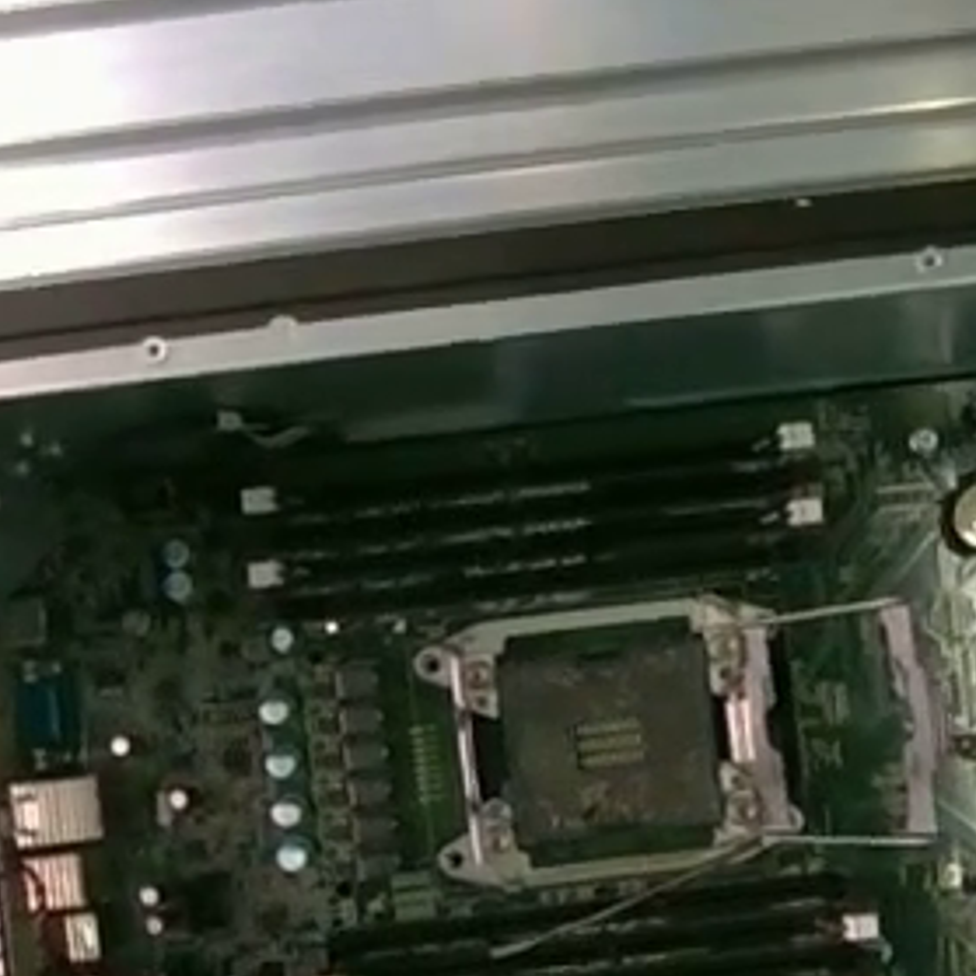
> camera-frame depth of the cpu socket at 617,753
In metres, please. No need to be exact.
~0.39 metres.
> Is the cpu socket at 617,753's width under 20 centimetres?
Yes.
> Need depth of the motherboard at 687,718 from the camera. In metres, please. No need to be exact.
~0.39 metres.
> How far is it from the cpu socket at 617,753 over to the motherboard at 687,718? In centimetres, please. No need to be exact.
~2 centimetres.
